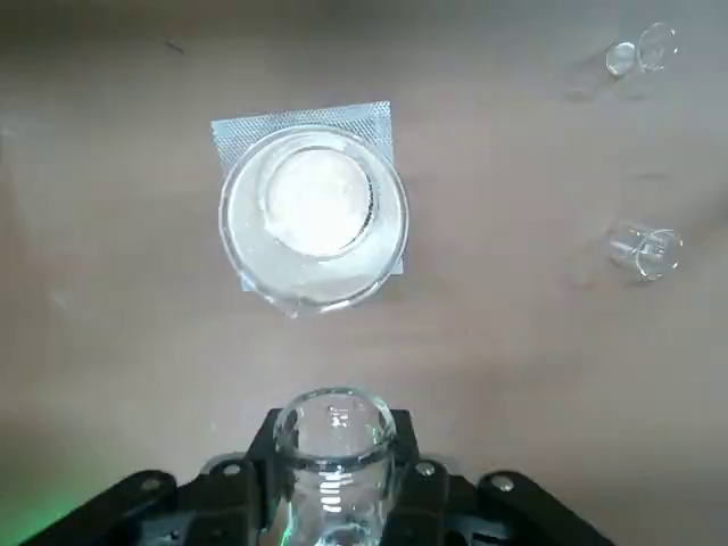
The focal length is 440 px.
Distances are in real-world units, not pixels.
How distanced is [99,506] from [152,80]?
0.421 m

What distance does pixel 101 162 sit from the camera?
42.9 centimetres

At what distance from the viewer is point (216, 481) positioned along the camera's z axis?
0.102 m

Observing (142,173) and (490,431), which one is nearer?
(142,173)

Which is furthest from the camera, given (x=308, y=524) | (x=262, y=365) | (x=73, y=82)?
(x=262, y=365)

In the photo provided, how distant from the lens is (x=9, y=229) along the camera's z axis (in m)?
0.440

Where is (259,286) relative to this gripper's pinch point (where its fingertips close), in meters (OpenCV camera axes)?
(-0.045, -0.049, 0.068)

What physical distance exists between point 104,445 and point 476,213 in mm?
507

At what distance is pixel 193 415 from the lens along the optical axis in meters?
0.515

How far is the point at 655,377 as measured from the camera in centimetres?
54.8

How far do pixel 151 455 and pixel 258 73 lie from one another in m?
0.451

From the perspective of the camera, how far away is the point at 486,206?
471 mm

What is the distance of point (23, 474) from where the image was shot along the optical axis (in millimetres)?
520

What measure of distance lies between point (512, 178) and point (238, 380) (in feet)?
1.242

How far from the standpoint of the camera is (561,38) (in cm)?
43.0

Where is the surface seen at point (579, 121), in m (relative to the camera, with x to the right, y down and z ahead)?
(0.222, -0.160, 0.454)

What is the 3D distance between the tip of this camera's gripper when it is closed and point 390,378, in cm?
37.3

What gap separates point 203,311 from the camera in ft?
1.575

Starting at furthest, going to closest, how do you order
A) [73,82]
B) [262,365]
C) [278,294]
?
[262,365] > [73,82] > [278,294]

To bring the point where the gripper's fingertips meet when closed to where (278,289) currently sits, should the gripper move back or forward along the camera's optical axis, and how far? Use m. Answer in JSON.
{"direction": "forward", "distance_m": 0.075}

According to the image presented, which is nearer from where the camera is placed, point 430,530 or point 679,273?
point 430,530

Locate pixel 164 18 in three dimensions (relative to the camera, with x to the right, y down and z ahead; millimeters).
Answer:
(-184, -234, 399)

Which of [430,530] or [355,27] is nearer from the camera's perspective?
[430,530]

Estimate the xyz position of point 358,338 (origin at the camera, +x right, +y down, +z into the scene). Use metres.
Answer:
(-0.008, 0.072, 0.503)

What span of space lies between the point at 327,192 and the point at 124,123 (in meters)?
0.244

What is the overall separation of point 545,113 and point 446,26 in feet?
0.434

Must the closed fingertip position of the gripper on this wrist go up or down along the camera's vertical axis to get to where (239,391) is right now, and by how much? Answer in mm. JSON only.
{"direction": "down", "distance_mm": 82}
